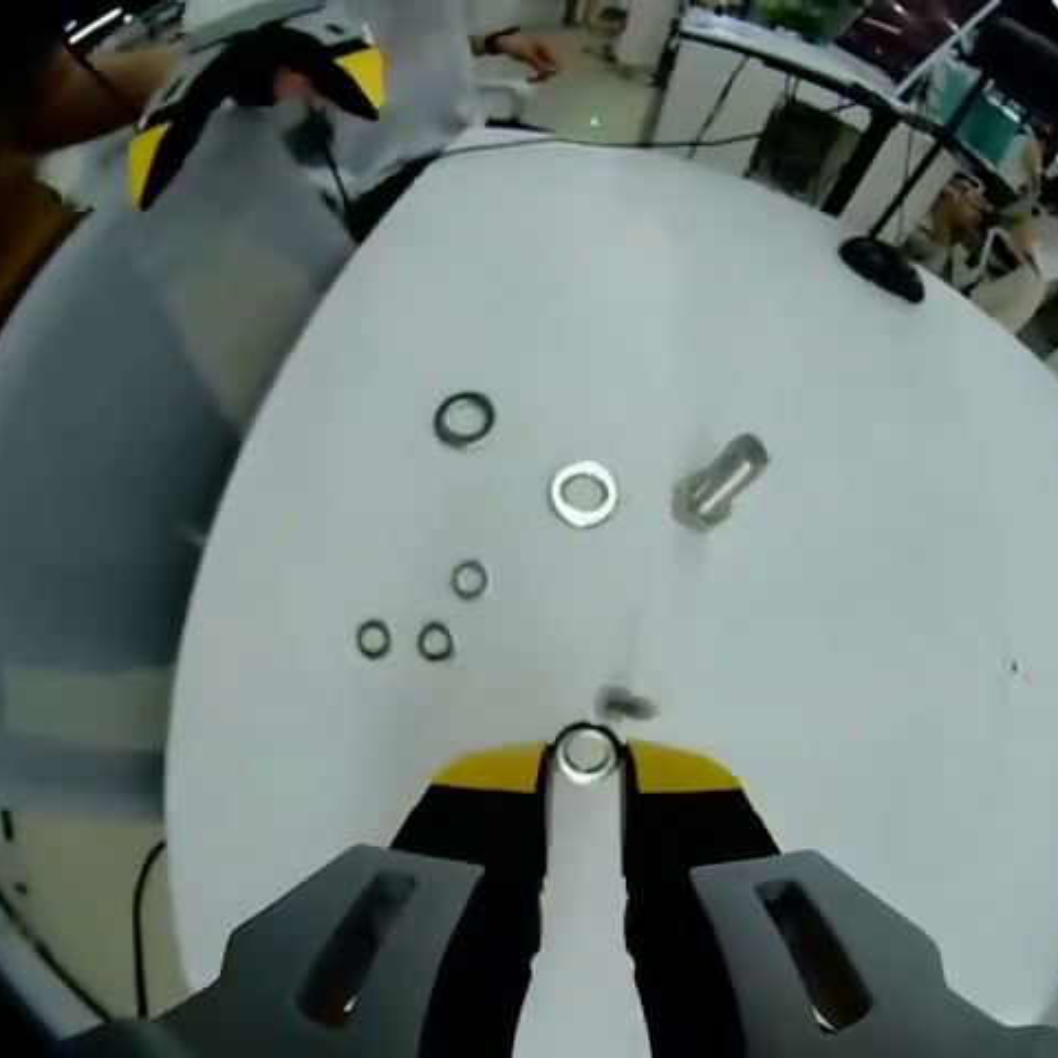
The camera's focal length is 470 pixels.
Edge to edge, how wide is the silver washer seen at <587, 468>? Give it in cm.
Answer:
Approximately 3.4 centimeters
